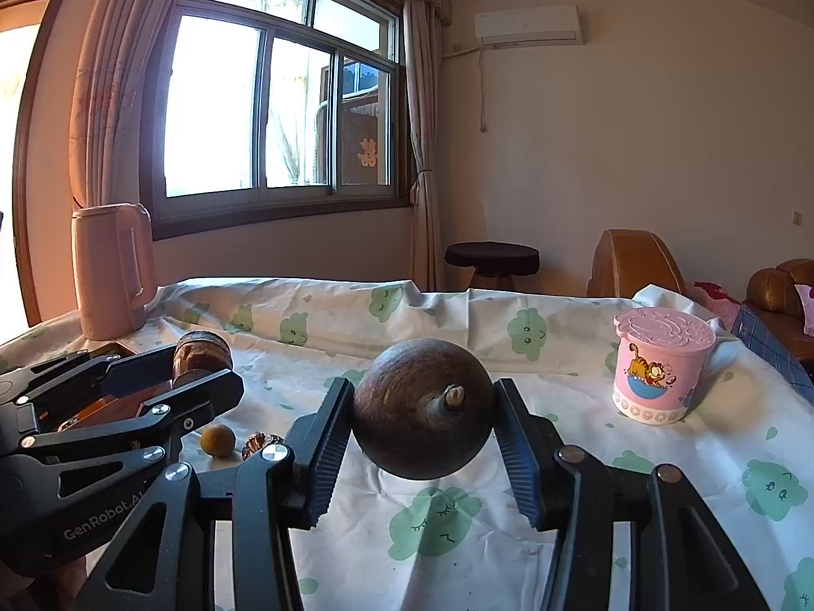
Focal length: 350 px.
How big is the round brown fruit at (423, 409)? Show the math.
Physical size ≈ 4.4 cm
Endpoints: (366, 371), (482, 448)
Size in the image = √((482 − 366)² + (448 − 371)²) = 139 px
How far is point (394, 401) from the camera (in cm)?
9.6
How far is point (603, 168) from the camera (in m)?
1.96
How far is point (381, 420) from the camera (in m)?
0.10
